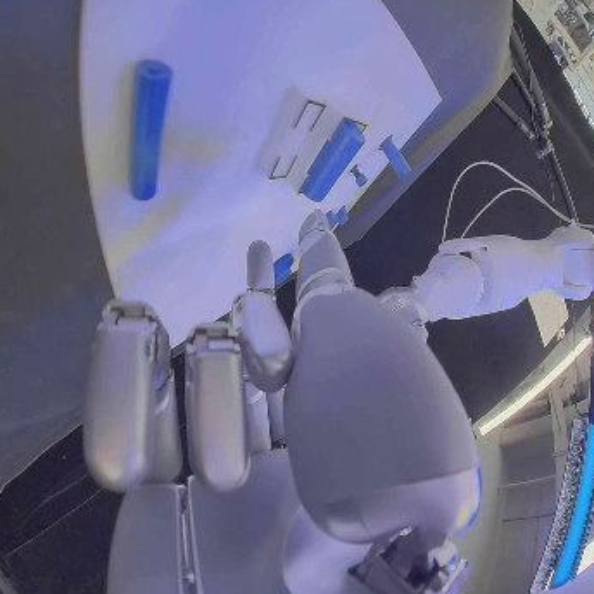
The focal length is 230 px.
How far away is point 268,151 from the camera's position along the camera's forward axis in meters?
0.149

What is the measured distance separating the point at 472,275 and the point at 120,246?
0.413m

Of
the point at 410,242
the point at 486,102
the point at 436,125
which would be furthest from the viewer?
the point at 410,242

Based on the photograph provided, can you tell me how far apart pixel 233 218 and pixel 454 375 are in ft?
3.921

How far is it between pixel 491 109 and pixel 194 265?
0.823m

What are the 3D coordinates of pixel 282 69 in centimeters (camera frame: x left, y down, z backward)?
(0.9, -9.8, -10.4)

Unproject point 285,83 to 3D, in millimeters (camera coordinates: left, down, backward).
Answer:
(7, -97, -113)

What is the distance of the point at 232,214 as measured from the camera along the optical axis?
0.187 m

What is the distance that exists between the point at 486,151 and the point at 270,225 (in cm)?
69.5

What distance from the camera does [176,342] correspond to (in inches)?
13.15

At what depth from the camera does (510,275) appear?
28.3 centimetres

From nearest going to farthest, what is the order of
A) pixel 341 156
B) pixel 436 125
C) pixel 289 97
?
pixel 289 97 → pixel 341 156 → pixel 436 125

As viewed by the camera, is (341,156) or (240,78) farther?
(341,156)

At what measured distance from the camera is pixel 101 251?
0.111 meters

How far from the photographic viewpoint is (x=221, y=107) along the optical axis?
0.334 ft

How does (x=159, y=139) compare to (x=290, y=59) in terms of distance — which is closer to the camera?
(x=159, y=139)

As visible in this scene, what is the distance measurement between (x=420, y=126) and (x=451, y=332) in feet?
3.044

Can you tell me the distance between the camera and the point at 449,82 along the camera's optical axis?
8.71 inches

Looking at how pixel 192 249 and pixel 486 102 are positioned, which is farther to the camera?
pixel 486 102

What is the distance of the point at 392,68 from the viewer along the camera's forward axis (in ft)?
0.487

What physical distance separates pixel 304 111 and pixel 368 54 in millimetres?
63

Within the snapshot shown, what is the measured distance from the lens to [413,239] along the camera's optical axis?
732mm

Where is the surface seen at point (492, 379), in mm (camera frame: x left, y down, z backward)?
(-971, 319, -878)
